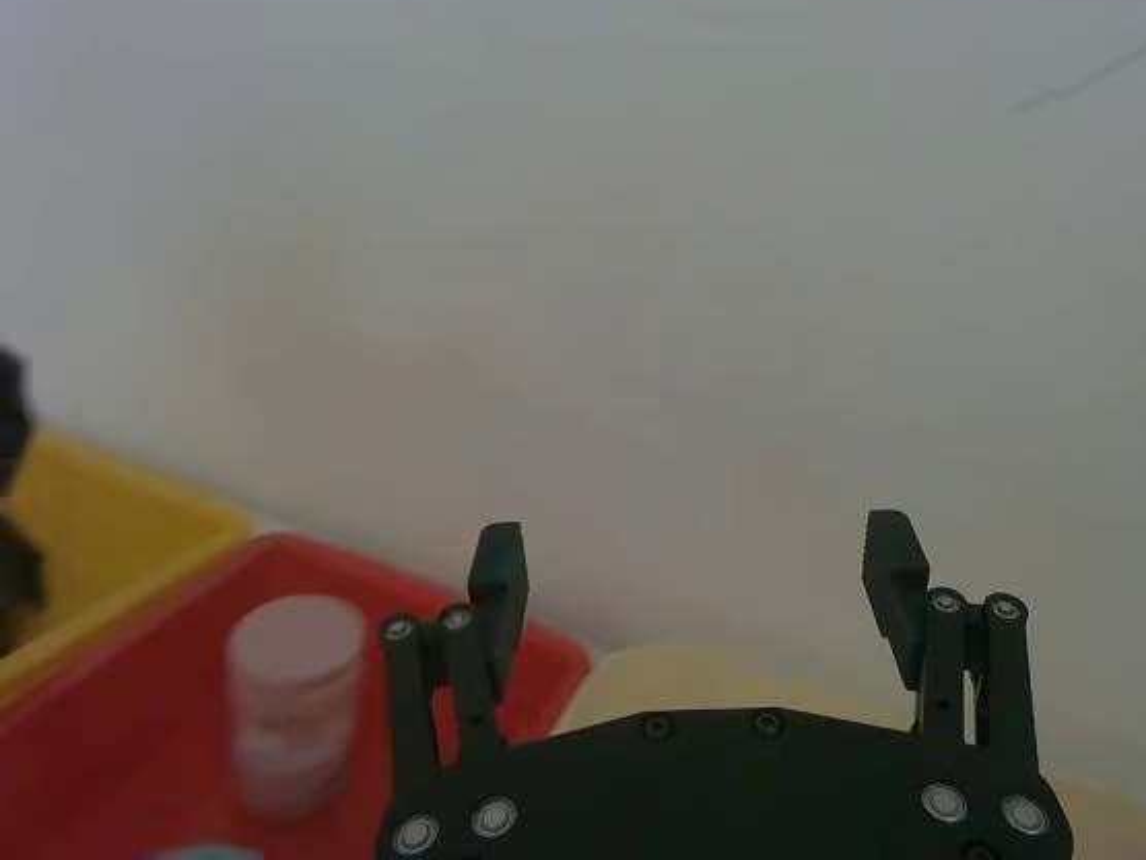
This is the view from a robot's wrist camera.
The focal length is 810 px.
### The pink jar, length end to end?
9.1 centimeters.

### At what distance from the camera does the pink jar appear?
31.5 centimeters.

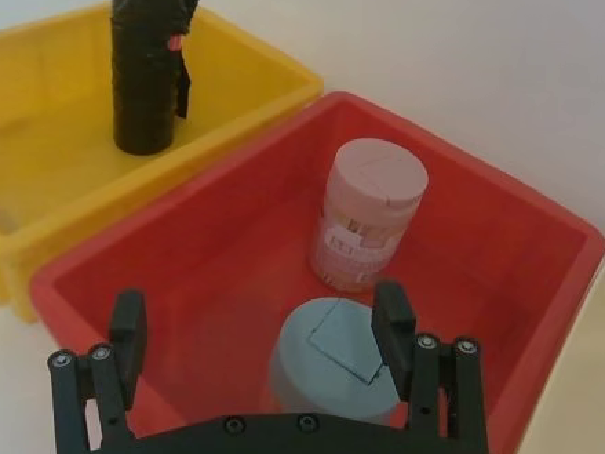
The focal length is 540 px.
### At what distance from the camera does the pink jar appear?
27.3 centimeters.

